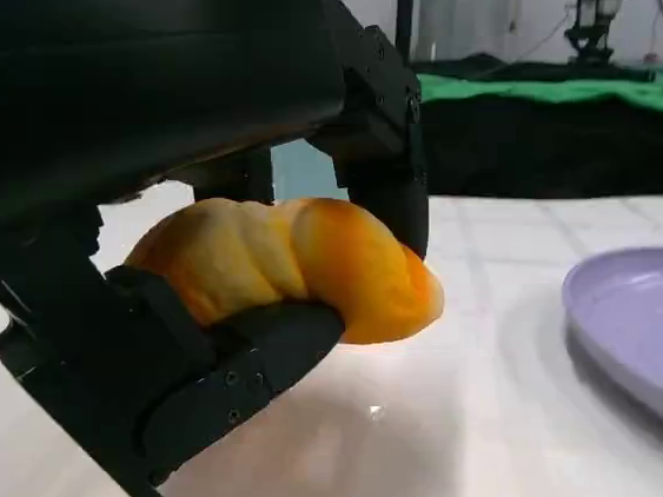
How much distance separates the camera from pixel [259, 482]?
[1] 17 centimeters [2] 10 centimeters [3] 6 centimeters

[1] 17 centimeters

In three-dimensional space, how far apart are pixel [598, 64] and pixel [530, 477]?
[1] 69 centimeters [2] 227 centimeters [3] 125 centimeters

[3] 125 centimeters

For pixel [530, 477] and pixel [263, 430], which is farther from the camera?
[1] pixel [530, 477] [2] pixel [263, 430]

[2] pixel [263, 430]

